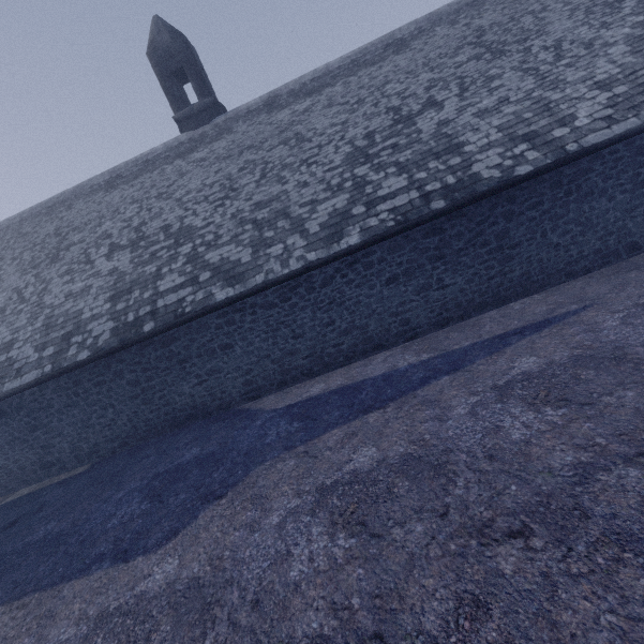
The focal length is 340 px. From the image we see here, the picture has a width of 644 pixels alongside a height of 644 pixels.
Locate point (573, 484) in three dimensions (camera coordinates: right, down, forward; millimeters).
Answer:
(2725, 1759, 3636)

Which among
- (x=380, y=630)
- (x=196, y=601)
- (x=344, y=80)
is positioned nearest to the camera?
(x=380, y=630)

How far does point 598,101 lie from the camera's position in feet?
26.6

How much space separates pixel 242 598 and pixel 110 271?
1004 cm

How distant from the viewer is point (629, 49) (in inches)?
338

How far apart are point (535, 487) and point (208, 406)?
26.8 feet

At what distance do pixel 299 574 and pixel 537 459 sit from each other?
10.4 ft

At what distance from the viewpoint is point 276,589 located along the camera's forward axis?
13.0ft

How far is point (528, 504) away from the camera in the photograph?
12.0 feet

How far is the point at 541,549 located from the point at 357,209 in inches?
302

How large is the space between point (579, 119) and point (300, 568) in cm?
1077

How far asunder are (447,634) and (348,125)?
1197cm

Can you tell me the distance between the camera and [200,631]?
12.7ft

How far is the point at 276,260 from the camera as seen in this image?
8831 mm

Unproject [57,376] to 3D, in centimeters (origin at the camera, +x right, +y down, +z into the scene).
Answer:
(-715, 148, 943)

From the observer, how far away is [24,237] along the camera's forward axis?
13.9 m

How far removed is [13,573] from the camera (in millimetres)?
6504

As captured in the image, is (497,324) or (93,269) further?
(93,269)

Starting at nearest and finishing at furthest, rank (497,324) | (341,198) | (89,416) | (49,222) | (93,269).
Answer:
1. (497,324)
2. (341,198)
3. (89,416)
4. (93,269)
5. (49,222)

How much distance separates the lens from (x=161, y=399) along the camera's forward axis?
31.9 ft

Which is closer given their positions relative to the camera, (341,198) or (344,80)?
(341,198)

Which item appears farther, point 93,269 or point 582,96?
point 93,269

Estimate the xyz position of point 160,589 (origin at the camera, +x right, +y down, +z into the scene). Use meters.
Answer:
(-2.18, 3.62, 4.67)
